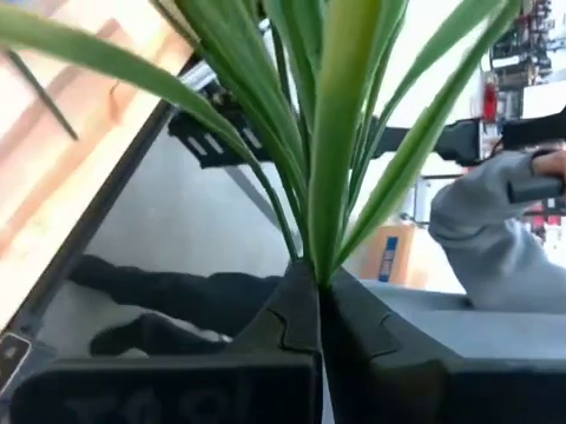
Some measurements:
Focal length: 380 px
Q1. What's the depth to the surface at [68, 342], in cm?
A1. around 107.2 centimetres

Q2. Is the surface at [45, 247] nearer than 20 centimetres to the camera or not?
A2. no

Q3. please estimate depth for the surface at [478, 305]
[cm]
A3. around 56.4 centimetres

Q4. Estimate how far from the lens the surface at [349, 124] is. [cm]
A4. around 8.8 centimetres

